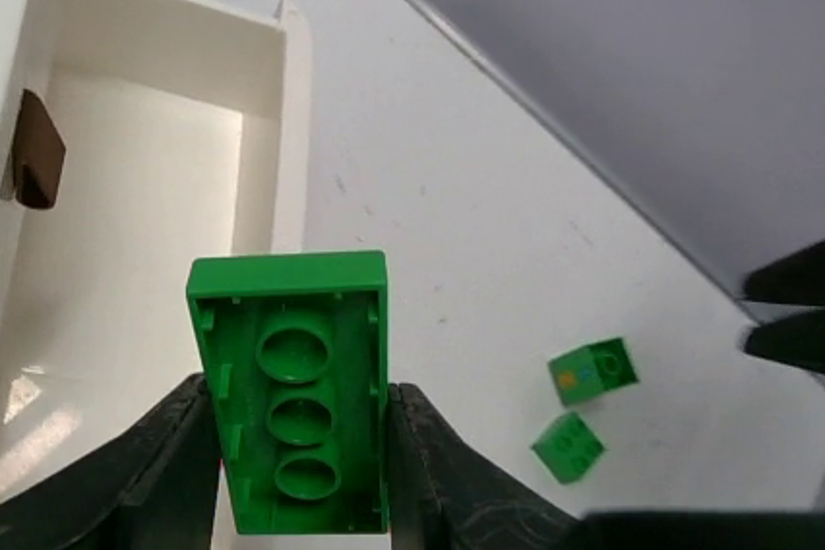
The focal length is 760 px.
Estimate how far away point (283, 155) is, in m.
0.310
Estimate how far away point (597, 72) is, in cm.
57.8
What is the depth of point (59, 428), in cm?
30.7
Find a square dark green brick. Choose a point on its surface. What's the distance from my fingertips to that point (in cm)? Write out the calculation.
Where the fingertips would meet: at (304, 397), depth ≈ 14.9 cm
Square dark green brick: at (568, 448), depth ≈ 46.4 cm
Forward = object depth − fingertip depth = 46.4 − 14.9 = 31.5 cm
Right of the fingertips ≈ 15.0 cm
Down from the fingertips ≈ 6.7 cm
Distance = √(forward² + right² + down²) = √(31.5² + 15.0² + 6.7²) = 35.5 cm
